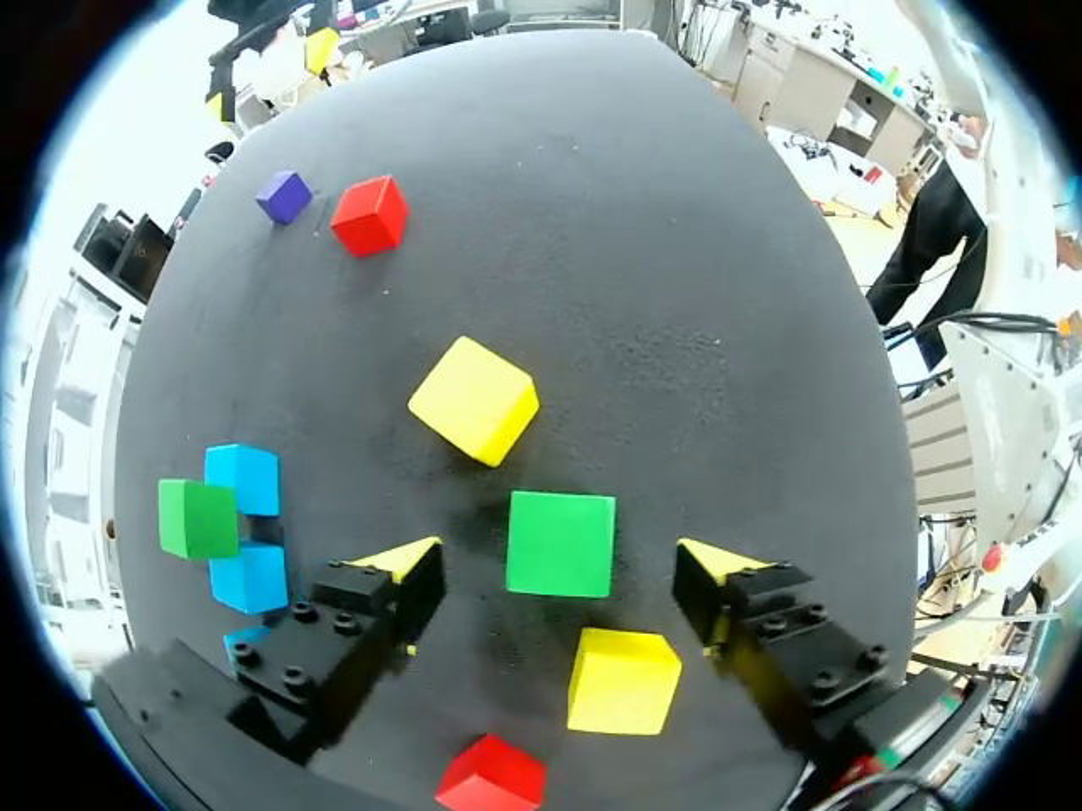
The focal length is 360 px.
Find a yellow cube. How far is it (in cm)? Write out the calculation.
Location: (479, 401)
Edges: (448, 440), (507, 360)
Size in the image = √((507 − 448)² + (440 − 360)²) = 99 px
Real size ≈ 3.1 cm
Depth = focal length × real size / size in the image = 360 × 3.1 / 99 = 11.3 cm
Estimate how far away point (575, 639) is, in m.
0.113
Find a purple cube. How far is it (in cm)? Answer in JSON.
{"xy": [288, 206], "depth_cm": 17.0}
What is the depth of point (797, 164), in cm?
103.9
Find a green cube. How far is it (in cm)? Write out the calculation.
Location: (562, 533)
Edges: (509, 541), (612, 547)
Size in the image = √((612 − 509)² + (547 − 541)²) = 103 px
Real size ≈ 2.9 cm
Depth = focal length × real size / size in the image = 360 × 2.9 / 103 = 10.1 cm
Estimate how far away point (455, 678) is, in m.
0.109
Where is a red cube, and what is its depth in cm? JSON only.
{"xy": [369, 215], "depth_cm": 13.6}
